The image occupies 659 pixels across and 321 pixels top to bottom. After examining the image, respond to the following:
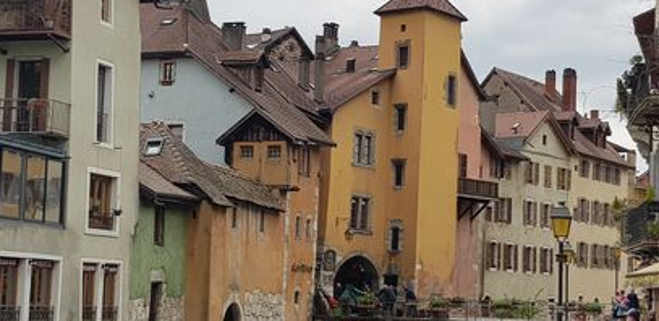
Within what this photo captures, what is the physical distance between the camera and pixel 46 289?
38777 mm

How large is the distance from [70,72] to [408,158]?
103 ft

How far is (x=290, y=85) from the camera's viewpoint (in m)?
67.2

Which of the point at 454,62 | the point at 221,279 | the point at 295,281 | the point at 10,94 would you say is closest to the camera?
the point at 10,94

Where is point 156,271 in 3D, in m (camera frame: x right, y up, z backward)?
(-5.54, -3.55, -45.74)

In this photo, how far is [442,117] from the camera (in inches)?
2763

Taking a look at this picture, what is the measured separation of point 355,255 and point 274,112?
10.4 m

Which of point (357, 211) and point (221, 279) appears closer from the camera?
point (221, 279)

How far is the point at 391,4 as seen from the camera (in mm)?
70493

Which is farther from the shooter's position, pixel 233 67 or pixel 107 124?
pixel 233 67

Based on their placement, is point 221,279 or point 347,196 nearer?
point 221,279

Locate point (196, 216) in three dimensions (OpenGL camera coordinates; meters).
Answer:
(-4.50, -1.89, -48.41)

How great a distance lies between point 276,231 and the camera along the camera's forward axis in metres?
56.5

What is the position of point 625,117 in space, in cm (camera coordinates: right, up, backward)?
(740, 107, -3535)

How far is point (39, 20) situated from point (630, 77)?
16072 mm

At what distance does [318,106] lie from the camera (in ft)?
219

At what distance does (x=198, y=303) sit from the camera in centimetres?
4832

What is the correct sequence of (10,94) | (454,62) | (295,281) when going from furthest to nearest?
(454,62), (295,281), (10,94)

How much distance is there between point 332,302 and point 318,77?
1164 cm

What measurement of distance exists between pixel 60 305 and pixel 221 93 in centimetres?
2314

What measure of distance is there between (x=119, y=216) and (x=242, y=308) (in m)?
10.1

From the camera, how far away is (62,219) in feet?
130

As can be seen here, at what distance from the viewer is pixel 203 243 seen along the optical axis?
48.4m
